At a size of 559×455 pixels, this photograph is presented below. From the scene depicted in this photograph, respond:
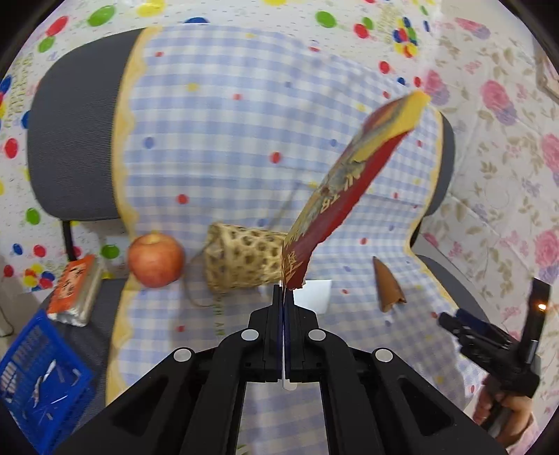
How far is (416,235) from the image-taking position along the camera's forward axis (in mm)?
469

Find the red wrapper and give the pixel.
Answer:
(335,207)

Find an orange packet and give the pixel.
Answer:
[75, 289]

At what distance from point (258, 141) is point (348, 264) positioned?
25.5cm

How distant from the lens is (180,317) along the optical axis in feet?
0.750

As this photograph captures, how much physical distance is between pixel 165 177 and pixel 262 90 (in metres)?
0.155

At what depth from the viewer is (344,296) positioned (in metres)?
0.299

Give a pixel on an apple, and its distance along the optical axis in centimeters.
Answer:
[155, 261], 23.2 centimeters

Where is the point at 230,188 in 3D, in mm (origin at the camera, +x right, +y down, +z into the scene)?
(-63, -61, 256)

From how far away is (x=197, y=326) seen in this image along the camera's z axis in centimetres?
22.4

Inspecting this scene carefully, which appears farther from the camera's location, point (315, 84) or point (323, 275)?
point (323, 275)

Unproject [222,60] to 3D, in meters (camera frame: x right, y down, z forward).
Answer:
(-0.069, -0.208, 0.182)

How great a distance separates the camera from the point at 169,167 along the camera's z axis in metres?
0.220

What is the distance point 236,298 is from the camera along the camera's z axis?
264 mm

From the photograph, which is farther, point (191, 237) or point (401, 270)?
point (401, 270)

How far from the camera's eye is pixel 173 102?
0.186 meters

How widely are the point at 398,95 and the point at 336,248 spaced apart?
0.321 metres

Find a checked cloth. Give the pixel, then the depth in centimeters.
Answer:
(217, 133), 21.7 centimeters

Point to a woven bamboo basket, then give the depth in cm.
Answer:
[241,259], 23.0 cm

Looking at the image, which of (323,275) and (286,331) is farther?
(323,275)

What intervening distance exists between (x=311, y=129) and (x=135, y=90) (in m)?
0.229

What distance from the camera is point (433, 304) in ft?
1.048
